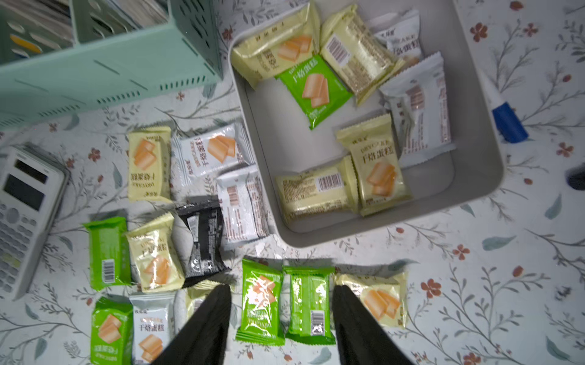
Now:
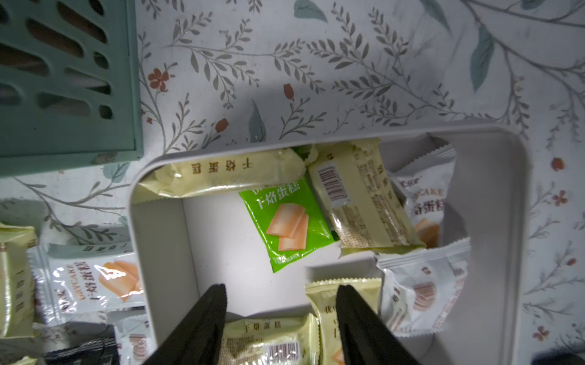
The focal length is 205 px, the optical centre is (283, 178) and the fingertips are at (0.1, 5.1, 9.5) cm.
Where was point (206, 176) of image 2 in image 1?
[263, 39]
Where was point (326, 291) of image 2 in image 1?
[352, 133]
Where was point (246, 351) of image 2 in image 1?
[302, 183]
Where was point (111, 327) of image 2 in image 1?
[213, 196]
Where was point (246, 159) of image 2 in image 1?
[282, 23]
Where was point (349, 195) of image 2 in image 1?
[348, 51]
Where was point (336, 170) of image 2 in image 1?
[337, 38]
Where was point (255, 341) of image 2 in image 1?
[307, 177]
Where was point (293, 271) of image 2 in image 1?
[327, 130]
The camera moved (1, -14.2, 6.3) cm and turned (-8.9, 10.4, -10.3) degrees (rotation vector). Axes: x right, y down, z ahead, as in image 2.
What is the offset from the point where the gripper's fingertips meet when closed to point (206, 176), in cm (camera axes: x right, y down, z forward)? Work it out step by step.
Match in image 1: (263, 39)
Lens distortion: small, but non-square pixels can throw off triangulation
Depth by eye ≈ 9.0 cm
Right of the camera = (x − centre x) × depth ÷ focal length = (206 − 283) × 9.0 ÷ 205 = -3.4 cm
Down from the camera = (y − centre y) × depth ÷ focal length = (176 − 178) × 9.0 ÷ 205 = -0.1 cm
Offset = (right, down, depth) − fingertips = (-3.4, -0.1, 9.0) − (0.1, 5.1, 9.5) = (-3.5, -5.2, -0.5) cm
Is that point where the fingertips would close? no
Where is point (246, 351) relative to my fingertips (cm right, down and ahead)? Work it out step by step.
Match in image 1: (302, 183)
Lens distortion: small
Without the rotation = (302, 183) rotated by (8.9, -10.4, 10.3) degrees = (266, 151)
Shift in y = 151 − 351 = -200 px
Pixels from centre = 151 − 178 = -27 px
Depth = (focal length × move down − pixels from centre × move ahead) ÷ shift = (205 × (-14.2) − (-27) × 6.3) ÷ (-200) = (-2911 − (-170.1)) ÷ (-200) = -2740.9 ÷ (-200) = 13.7 cm
Right of the camera ≈ -2.5 cm
Down from the camera ≈ 10.8 cm
Offset = (right, down, depth) − fingertips = (-2.5, 10.8, 13.7) − (0.1, 5.1, 9.5) = (-2.6, 5.7, 4.2) cm
Is that point where the fingertips would close? no
